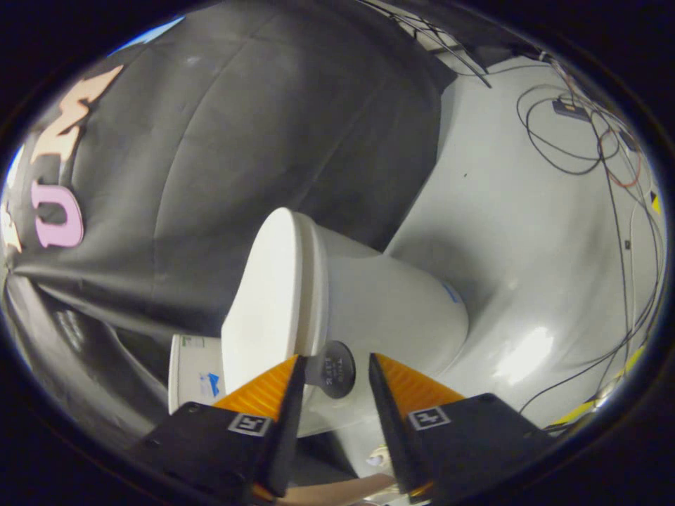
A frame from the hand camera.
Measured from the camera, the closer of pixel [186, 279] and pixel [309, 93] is pixel [309, 93].
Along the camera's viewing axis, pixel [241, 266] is 37.8 cm out.
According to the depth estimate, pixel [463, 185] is 26.7 cm from the camera.
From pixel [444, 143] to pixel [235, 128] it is 30.8 cm.
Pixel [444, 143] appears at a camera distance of 30.6 cm.
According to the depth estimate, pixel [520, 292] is 17.2 cm from the camera.
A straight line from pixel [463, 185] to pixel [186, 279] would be 48.6 cm long.
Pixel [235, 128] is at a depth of 22.3 cm.
